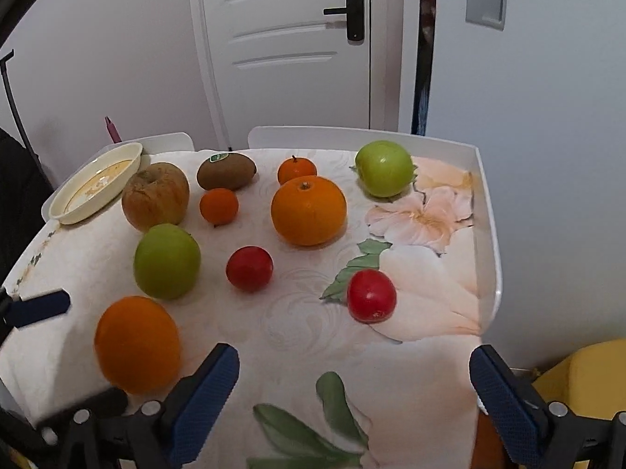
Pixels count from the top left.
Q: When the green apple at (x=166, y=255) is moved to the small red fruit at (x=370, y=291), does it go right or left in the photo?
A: right
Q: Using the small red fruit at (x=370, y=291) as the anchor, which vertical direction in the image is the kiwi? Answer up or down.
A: up
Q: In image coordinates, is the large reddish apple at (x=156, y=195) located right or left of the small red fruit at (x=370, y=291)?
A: left
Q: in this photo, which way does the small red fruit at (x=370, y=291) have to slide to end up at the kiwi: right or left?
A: left
